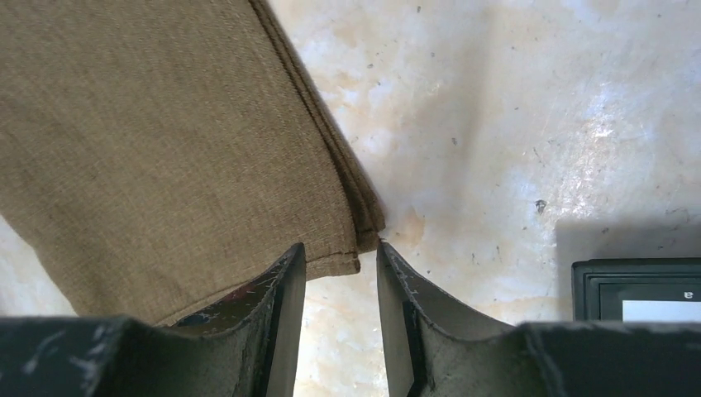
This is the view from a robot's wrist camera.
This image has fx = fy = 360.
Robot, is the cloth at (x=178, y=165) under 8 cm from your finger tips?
No.

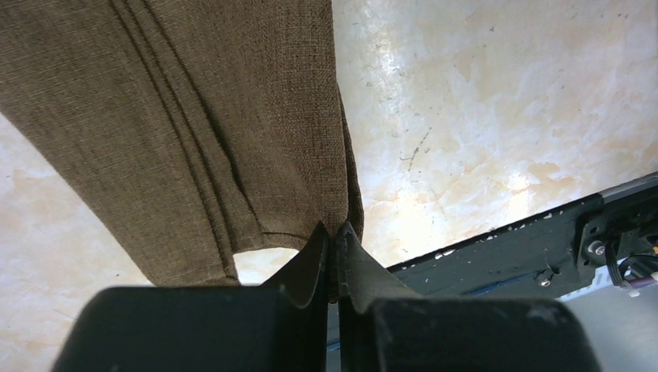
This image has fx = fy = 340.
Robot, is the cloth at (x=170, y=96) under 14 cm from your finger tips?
Yes.

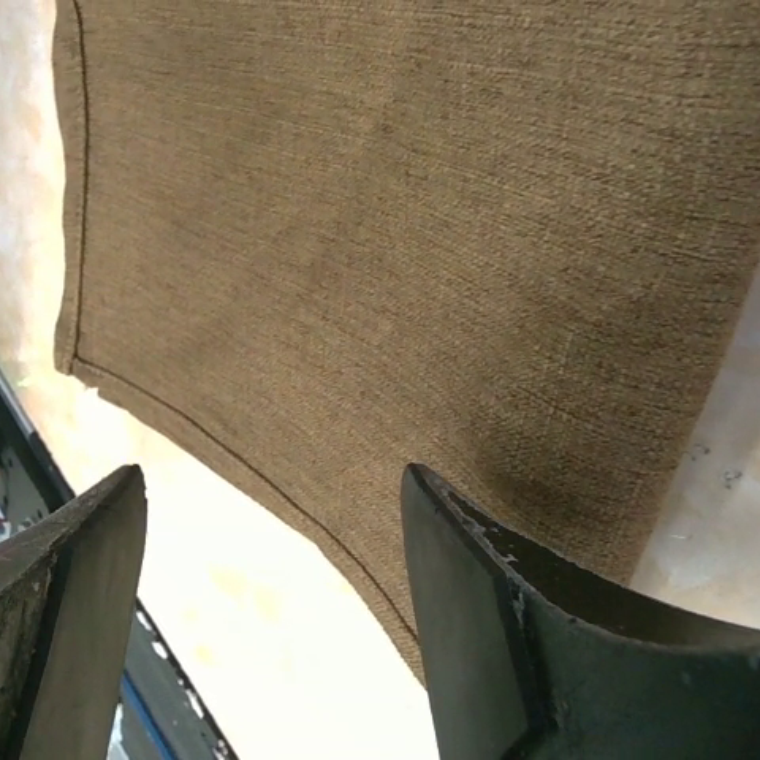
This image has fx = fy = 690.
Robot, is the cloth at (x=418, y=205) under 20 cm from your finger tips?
Yes.

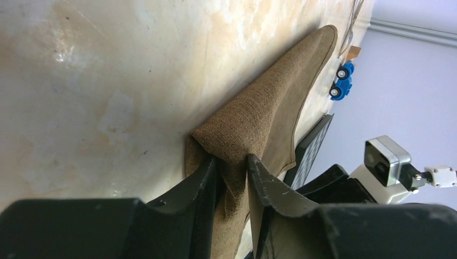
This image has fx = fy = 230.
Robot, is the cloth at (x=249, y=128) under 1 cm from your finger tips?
No.

